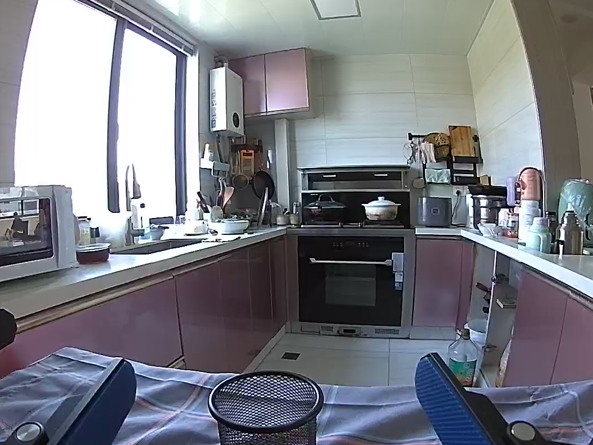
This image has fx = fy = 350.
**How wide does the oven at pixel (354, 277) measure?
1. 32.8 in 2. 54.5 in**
1

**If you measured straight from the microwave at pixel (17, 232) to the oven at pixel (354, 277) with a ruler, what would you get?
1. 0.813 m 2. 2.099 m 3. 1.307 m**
2

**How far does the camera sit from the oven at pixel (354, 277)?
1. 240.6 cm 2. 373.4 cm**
1

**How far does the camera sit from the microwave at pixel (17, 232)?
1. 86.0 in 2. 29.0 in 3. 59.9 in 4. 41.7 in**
2

